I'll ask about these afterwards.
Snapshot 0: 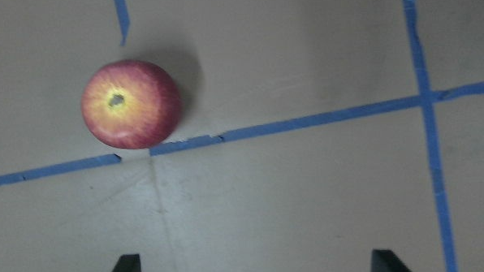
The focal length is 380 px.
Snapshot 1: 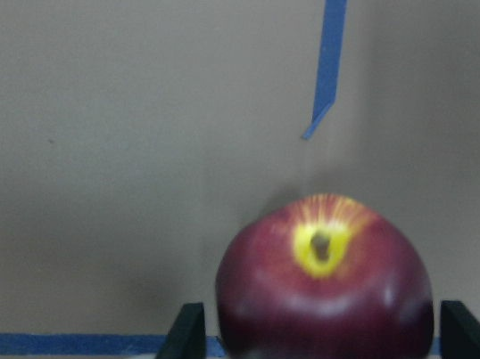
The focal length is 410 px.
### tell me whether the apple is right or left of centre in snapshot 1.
right

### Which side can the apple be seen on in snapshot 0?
left

